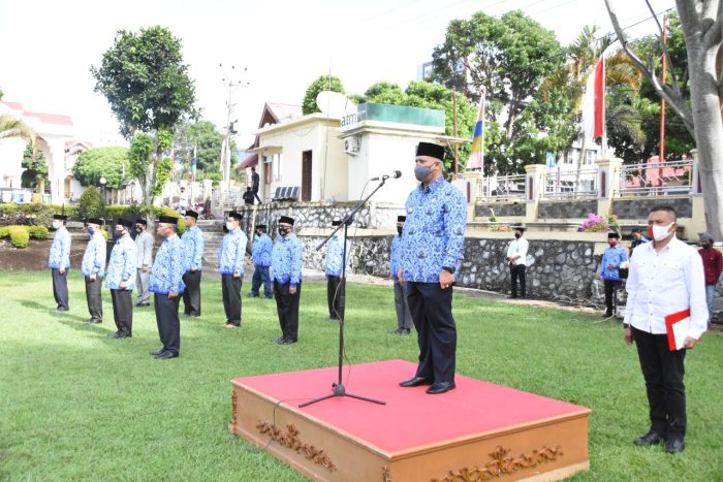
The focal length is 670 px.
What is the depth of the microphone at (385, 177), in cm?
487.5
